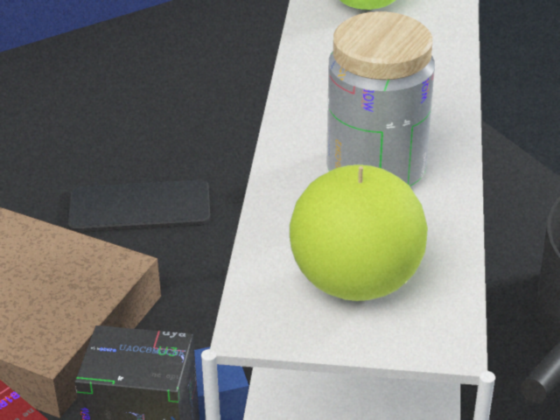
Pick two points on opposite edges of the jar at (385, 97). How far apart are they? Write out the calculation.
Physical size: about 6.7 cm
Opposite edges: (328, 93), (432, 101)
Apparent size = sqrt((432 - 328)^2 + (101 - 93)^2) = 104 px
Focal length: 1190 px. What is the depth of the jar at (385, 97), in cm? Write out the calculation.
Distance from the camera = focal length * physical size / apparent size = 1190 * 6.7 / 104 = 76.7 cm
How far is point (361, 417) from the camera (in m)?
0.872
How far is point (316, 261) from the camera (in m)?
0.678
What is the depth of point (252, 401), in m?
0.886
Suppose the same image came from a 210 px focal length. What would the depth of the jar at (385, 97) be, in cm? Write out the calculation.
Distance from the camera = focal length * physical size / apparent size = 210 * 6.7 / 104 = 13.5 cm
